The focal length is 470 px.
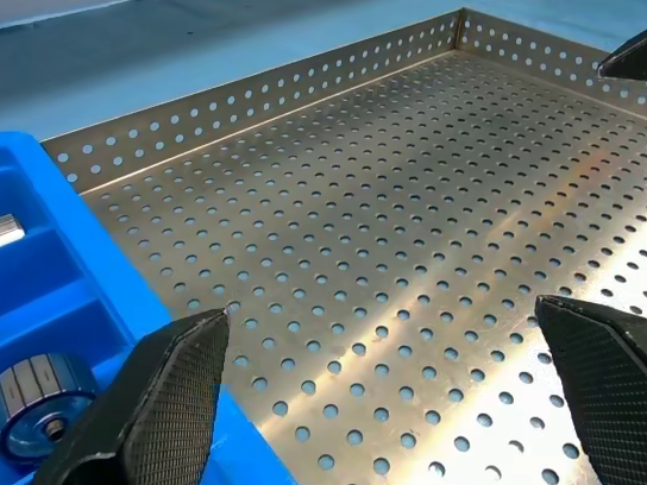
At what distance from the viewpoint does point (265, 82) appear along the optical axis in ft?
1.249

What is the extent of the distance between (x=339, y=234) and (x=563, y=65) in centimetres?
31.3

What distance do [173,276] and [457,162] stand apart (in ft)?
0.732

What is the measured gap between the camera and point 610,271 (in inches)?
10.63

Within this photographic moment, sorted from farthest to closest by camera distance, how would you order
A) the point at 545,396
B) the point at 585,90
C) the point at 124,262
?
the point at 585,90, the point at 545,396, the point at 124,262

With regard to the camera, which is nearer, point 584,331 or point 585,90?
point 584,331

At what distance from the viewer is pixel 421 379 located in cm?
21.5

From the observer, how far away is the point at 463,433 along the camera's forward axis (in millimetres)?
196

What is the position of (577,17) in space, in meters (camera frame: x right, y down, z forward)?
(0.331, -0.295, 0.601)

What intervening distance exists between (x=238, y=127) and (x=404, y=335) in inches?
9.23

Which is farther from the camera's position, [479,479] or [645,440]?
[479,479]

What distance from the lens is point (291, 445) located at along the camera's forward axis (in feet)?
0.628

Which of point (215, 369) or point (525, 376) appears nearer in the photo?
point (215, 369)

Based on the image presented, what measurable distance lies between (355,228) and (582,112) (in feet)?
0.899

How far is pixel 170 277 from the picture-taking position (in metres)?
0.262

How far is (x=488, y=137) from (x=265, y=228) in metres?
0.209

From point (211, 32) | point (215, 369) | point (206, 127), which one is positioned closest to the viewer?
point (215, 369)

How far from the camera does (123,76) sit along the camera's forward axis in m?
0.462

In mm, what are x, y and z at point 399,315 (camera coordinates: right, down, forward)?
(40, 39, 246)

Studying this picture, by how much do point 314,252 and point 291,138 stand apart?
0.137m

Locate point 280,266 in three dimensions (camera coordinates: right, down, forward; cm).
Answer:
(-2.5, 1.4, 27.0)

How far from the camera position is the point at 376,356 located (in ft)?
0.738

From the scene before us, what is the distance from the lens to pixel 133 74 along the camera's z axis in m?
0.464
